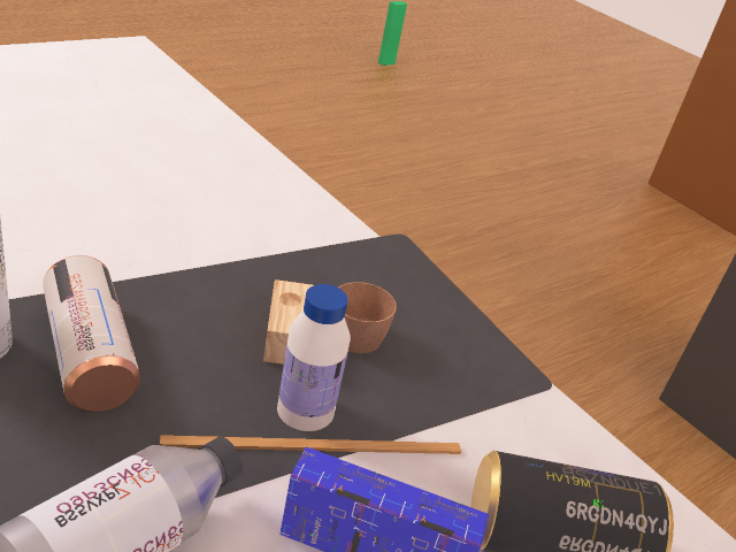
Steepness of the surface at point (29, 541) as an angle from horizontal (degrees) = 4
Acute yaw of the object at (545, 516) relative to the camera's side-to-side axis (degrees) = 5
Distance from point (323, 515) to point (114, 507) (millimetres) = 129
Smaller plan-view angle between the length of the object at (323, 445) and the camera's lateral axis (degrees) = 8
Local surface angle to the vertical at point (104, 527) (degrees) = 60
